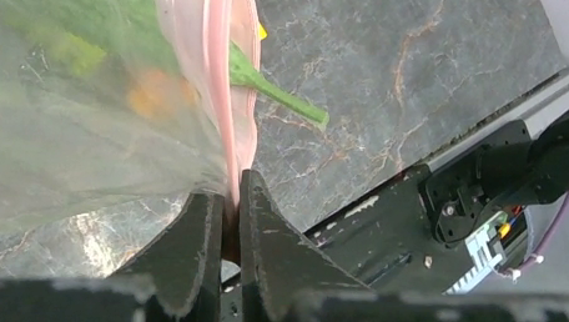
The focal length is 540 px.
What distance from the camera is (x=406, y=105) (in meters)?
0.532

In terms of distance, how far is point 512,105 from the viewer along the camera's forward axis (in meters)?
0.649

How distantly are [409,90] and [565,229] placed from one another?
0.932ft

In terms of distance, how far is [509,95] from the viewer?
645 millimetres

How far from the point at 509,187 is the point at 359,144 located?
15.9cm

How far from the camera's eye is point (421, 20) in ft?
1.856

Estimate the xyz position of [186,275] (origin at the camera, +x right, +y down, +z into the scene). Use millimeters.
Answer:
(-15, 17, 81)

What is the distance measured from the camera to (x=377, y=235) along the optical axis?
1.580 feet

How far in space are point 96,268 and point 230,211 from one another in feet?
0.817

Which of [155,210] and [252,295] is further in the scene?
[155,210]

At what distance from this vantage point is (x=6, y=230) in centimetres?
29.6

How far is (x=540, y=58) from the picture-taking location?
2.309ft

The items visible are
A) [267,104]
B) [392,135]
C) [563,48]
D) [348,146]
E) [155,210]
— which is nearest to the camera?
[155,210]

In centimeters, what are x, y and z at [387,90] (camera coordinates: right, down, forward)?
(9.7, -6.8, 51.8)

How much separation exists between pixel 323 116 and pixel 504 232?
271mm

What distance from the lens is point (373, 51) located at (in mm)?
515

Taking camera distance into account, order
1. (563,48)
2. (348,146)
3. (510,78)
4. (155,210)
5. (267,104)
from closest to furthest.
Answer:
(155,210)
(267,104)
(348,146)
(510,78)
(563,48)

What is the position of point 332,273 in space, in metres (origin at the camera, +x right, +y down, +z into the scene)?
(0.007, 0.017, 0.084)

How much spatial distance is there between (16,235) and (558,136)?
0.432 metres

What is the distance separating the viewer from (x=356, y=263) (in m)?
0.463

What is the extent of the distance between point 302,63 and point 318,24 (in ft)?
0.145

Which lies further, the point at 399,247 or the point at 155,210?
the point at 399,247

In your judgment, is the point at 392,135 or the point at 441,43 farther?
the point at 441,43
